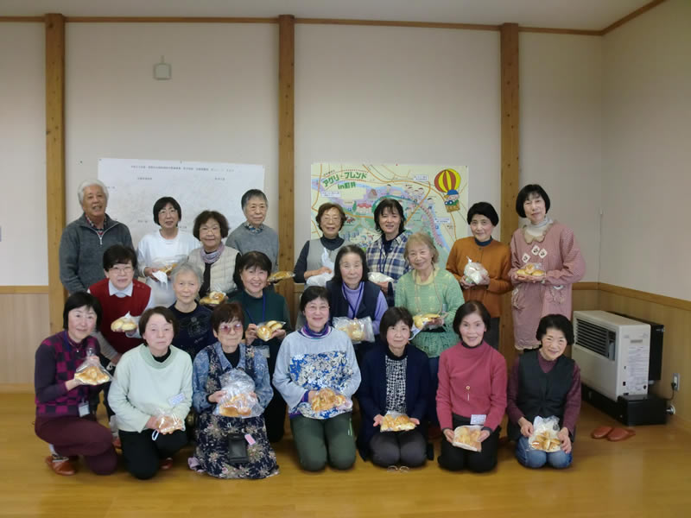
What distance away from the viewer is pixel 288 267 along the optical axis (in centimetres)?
478

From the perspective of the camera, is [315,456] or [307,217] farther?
[307,217]

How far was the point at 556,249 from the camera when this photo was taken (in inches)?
150

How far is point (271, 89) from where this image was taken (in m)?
4.75

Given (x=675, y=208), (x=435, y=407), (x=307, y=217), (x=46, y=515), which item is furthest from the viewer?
(x=307, y=217)

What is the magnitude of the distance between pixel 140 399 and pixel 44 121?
293 centimetres

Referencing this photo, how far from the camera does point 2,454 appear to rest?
3.36 meters

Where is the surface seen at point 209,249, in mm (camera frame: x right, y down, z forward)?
(-926, -62, 3734)

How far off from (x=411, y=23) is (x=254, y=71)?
1.44 metres

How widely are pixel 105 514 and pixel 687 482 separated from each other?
3.08 meters

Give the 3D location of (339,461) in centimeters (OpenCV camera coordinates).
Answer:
(-3, 115, 311)

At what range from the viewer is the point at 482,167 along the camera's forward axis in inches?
194

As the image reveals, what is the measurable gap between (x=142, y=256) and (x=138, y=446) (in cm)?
138

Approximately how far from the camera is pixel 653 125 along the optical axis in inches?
168

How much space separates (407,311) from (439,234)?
1.80 meters

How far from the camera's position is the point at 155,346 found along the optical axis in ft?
9.89

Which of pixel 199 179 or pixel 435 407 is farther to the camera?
pixel 199 179

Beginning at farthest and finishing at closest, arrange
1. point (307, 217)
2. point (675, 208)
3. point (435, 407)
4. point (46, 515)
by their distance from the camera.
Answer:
1. point (307, 217)
2. point (675, 208)
3. point (435, 407)
4. point (46, 515)

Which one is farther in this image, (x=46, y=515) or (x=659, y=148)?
(x=659, y=148)

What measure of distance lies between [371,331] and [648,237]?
245 cm

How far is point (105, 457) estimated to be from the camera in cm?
307

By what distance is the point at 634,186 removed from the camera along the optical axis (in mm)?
4527

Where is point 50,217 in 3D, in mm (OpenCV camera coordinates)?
(-2477, -345, 4605)
